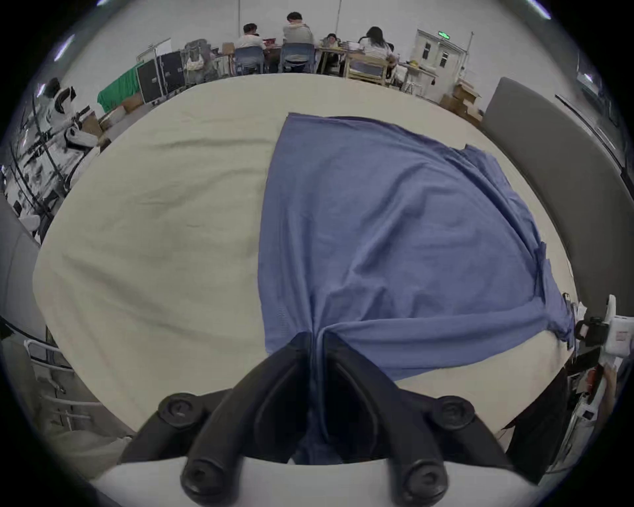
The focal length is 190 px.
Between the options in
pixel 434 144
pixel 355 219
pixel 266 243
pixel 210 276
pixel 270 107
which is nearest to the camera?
pixel 210 276

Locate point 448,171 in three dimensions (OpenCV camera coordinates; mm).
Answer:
(268, -170, 298)

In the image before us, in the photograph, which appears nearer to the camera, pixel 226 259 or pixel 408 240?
pixel 226 259

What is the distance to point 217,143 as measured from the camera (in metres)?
0.279

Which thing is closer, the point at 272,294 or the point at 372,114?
the point at 272,294

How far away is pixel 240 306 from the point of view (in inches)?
5.93

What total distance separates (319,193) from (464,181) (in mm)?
316

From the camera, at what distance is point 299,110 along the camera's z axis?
38.1 cm

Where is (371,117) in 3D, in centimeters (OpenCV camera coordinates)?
(14.6, -36.7, 40.2)

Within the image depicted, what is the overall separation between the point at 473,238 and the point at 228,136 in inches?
18.36

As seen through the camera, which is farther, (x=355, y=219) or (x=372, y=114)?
(x=372, y=114)

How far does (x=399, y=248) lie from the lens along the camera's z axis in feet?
0.666

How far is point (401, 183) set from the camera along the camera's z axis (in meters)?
0.254

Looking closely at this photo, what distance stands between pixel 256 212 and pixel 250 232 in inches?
1.13

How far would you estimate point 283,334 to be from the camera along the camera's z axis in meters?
0.145

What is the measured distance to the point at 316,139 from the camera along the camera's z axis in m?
0.297

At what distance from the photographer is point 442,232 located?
0.218 m

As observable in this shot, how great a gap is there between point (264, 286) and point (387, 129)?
0.427 m

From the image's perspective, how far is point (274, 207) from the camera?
0.209 metres

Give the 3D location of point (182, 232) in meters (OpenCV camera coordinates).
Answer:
(-0.155, -0.025, 0.181)

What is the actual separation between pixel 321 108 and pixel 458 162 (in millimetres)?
366

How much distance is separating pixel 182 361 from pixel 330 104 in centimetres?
63.3

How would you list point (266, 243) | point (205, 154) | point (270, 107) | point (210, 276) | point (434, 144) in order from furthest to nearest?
point (270, 107)
point (434, 144)
point (205, 154)
point (266, 243)
point (210, 276)
